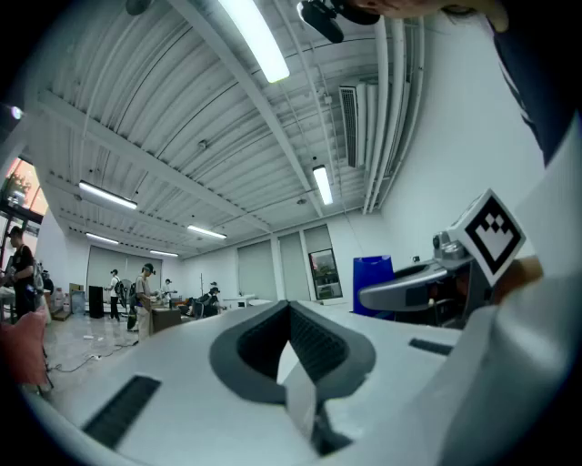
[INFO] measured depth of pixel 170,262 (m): 4.37
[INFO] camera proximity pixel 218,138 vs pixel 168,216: pixel 218,138
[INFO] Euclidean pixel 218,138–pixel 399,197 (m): 3.22
